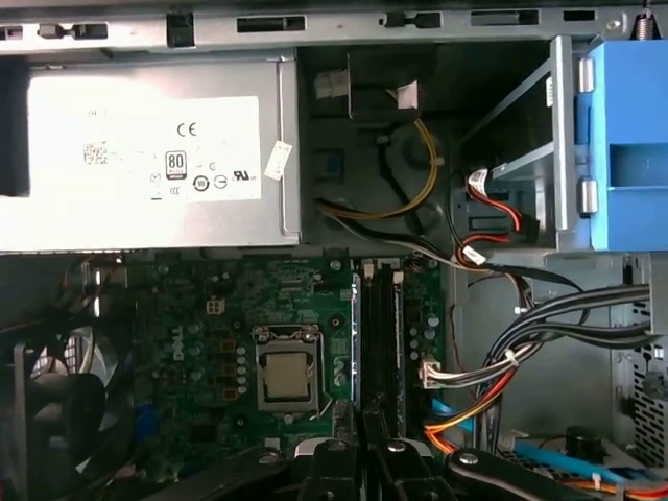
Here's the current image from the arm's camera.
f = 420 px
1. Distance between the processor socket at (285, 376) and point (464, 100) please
23.0cm
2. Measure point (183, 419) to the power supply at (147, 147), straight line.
22.6cm
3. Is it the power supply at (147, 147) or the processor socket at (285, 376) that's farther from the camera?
the processor socket
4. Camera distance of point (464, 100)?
26.9cm
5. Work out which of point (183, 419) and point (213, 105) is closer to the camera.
point (213, 105)
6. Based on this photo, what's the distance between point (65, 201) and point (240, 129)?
8.0cm
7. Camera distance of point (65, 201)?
17.2cm
